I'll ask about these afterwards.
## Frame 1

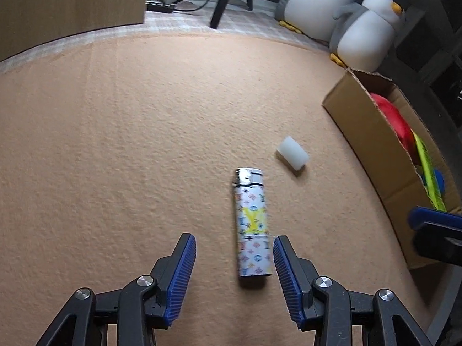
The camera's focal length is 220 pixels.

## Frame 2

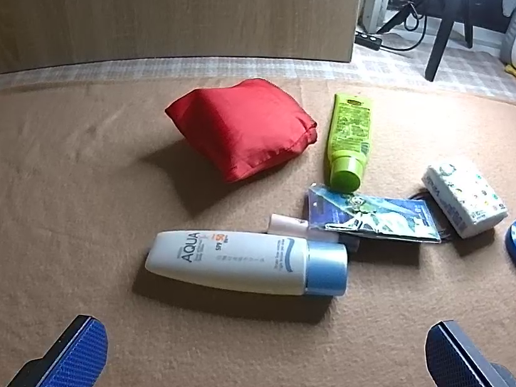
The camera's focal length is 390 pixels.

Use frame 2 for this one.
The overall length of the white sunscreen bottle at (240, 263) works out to 14 cm.
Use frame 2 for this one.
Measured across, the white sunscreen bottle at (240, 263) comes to 4 cm.
